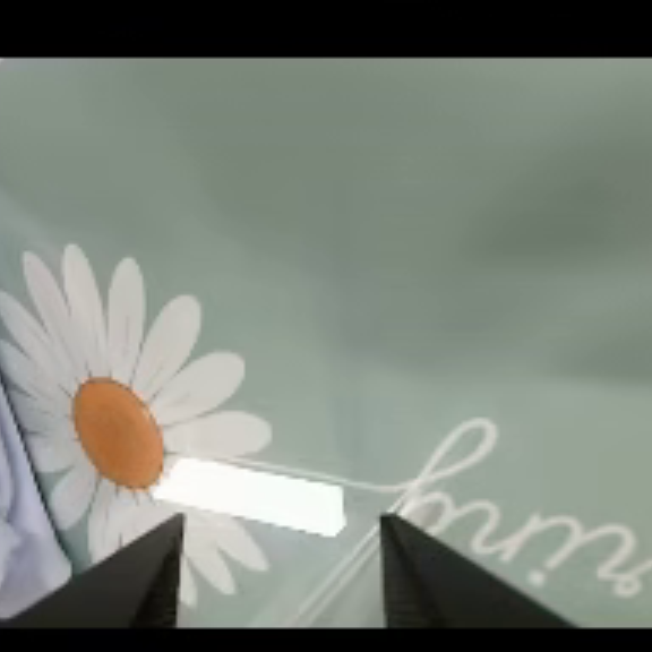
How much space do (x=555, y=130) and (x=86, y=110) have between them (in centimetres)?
12.7

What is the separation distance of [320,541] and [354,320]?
74 mm

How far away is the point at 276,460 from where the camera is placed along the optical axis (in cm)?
22.8

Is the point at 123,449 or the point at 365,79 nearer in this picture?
the point at 365,79

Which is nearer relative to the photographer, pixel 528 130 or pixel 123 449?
pixel 528 130

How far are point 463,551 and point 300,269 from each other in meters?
0.087

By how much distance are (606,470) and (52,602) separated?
0.122 meters

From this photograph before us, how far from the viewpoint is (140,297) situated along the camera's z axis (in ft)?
0.761

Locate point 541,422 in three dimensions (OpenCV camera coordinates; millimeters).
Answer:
(50, 23, 183)

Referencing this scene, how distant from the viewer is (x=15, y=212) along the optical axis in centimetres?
24.6

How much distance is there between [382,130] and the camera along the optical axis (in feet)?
0.586

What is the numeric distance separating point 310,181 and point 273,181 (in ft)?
0.035

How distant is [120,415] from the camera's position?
0.255m

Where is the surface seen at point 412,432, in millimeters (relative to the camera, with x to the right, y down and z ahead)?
(22, 28, 201)

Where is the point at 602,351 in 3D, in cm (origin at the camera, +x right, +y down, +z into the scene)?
(5.9, 0.6, 17.1)

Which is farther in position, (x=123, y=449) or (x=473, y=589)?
(x=123, y=449)

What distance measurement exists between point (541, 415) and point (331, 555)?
83 mm

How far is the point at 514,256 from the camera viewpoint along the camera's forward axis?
17.4 cm

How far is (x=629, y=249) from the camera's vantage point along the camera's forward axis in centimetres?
16.2

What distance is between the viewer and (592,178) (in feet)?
0.529

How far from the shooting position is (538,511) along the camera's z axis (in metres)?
0.192
